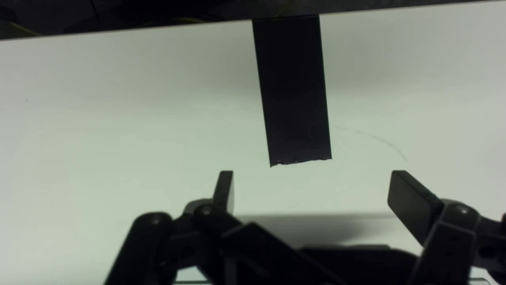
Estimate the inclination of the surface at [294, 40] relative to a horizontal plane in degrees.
~1°

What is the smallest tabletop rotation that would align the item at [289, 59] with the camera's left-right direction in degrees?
~82°

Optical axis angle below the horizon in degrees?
~78°

